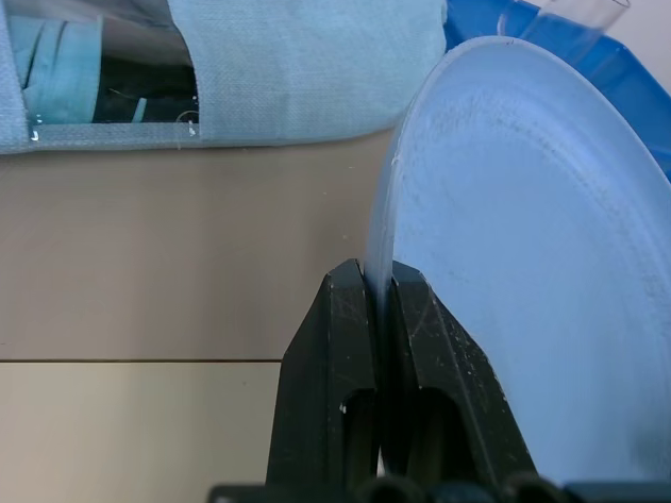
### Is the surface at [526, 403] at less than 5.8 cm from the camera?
no

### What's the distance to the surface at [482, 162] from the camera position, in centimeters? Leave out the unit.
15

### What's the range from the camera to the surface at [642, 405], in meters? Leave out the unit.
0.18

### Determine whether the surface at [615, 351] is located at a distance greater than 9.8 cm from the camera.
yes

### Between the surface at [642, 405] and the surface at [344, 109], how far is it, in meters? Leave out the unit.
0.25

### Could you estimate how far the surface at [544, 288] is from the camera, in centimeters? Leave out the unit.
16

